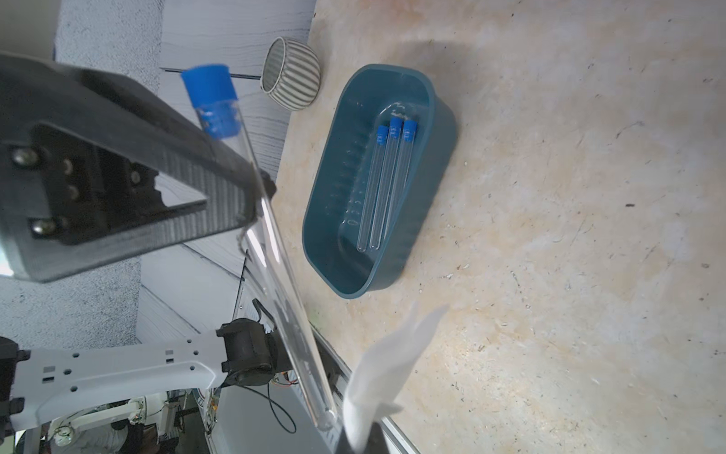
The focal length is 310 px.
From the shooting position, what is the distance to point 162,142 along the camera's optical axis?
0.324 ft

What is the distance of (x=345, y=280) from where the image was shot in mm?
387

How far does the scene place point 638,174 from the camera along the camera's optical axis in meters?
0.230

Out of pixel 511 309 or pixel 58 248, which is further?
pixel 511 309

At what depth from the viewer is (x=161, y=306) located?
2.091 feet

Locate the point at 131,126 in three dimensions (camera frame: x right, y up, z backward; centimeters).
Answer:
(-7.0, 2.8, -9.6)

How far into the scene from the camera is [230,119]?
105 millimetres

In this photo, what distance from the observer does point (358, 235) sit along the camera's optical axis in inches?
17.17

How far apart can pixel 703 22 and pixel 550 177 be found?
0.397ft

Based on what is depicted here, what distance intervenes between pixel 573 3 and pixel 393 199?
23.0 cm

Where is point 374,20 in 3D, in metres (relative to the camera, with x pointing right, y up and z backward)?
(0.017, 0.271, -0.462)

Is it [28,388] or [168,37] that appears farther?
[168,37]

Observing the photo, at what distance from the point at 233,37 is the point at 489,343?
0.593 metres

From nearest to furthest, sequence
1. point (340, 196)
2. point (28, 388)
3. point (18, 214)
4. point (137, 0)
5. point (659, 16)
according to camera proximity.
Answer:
point (18, 214), point (659, 16), point (28, 388), point (340, 196), point (137, 0)

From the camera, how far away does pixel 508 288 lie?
0.936ft

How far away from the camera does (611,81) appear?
0.250 meters

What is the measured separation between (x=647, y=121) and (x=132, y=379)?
52.6 centimetres

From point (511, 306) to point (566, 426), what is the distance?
3.84 inches

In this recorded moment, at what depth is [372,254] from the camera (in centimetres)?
41.4

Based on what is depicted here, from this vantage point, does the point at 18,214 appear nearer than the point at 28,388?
Yes

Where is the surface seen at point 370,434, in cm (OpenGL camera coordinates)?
(0.2, -5.4, -8.1)

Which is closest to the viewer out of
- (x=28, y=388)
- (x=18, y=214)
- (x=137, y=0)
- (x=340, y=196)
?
(x=18, y=214)

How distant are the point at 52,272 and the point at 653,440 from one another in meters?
0.347
